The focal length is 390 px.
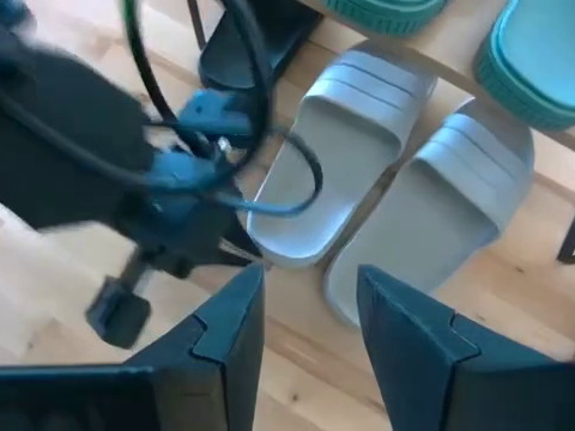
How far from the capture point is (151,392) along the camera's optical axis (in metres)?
0.035

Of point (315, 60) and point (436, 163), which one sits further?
point (315, 60)

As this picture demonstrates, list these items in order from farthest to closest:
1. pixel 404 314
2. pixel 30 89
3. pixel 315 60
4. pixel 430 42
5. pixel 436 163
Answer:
pixel 315 60, pixel 436 163, pixel 430 42, pixel 30 89, pixel 404 314

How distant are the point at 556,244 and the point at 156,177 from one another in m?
0.353

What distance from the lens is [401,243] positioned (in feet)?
1.160

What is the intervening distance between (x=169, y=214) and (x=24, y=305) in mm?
238

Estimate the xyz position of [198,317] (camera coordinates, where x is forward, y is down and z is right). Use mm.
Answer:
(74, 20, -17)

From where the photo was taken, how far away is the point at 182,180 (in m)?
0.193

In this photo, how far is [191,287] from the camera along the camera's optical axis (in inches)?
13.67

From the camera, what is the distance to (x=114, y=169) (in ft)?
0.529

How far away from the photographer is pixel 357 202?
0.351m

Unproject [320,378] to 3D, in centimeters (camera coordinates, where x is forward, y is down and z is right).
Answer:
(32.7, 13.7, 2.7)

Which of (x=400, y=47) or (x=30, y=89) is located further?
(x=400, y=47)

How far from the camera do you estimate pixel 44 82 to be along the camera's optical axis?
0.465 ft

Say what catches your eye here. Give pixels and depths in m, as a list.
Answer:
- light grey slide (333, 157): 0.355 m

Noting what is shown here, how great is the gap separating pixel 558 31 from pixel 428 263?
19.6cm

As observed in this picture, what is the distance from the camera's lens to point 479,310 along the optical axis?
0.338 m

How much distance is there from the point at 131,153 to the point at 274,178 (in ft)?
0.696
